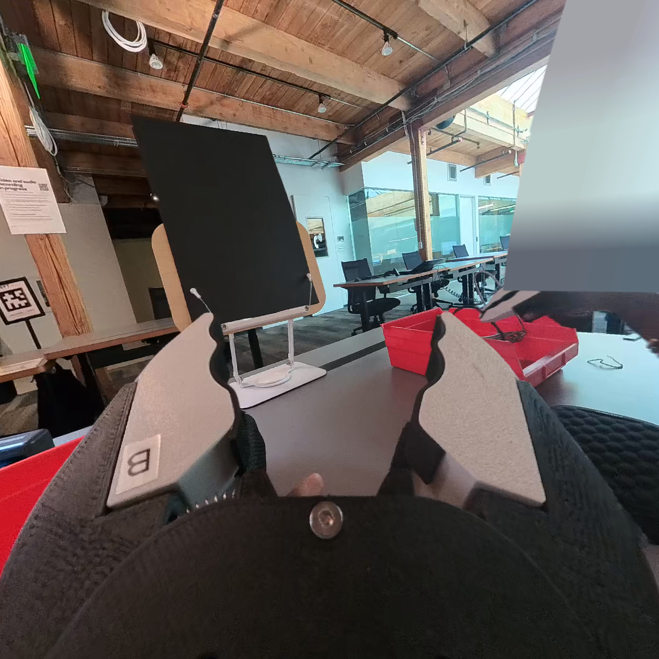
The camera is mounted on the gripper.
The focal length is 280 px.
Is the spot at (61, 328) more remote from the camera than the spot at (425, 130)? (Y/N) N.
Next: the spot at (324, 139) or the spot at (149, 444), which is closer to the camera? Reply in plain English. The nearer to the camera, of the spot at (324, 139) and the spot at (149, 444), is the spot at (149, 444).
Estimate the extra distance from the camera to the spot at (397, 117) compared with the spot at (395, 466). Reply in plain English. Relative to the spot at (395, 466), the spot at (397, 117) is further back by 14.3ft.
Give me the range from the camera to the spot at (250, 79). Reply in plain English. The spot at (250, 79) appears at a camera distance of 11.8ft.
How much is the distance from the spot at (61, 328) to the spot at (425, 130)? Reply in plain English. The real-world distance between the spot at (61, 328) and the spot at (425, 130) is approximately 17.8ft.
